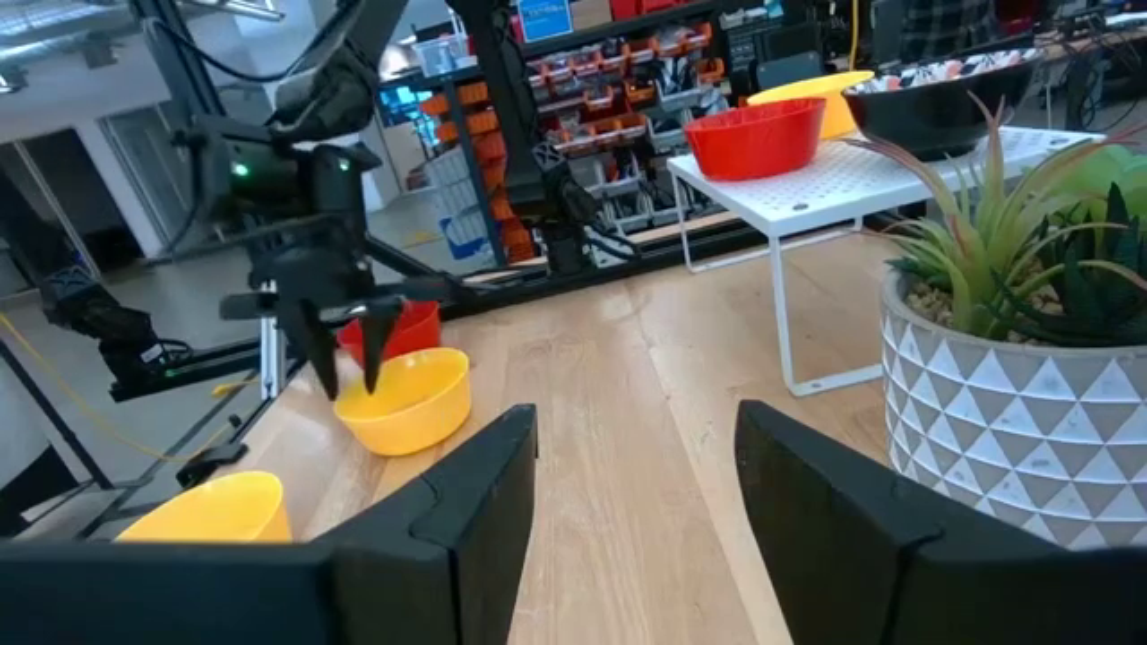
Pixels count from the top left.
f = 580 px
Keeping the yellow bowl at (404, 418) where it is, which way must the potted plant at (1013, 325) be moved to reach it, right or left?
Left

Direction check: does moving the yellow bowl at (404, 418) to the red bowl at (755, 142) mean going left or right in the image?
Right

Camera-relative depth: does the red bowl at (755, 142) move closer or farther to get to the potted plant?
Closer

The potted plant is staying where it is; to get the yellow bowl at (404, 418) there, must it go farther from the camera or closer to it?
Closer

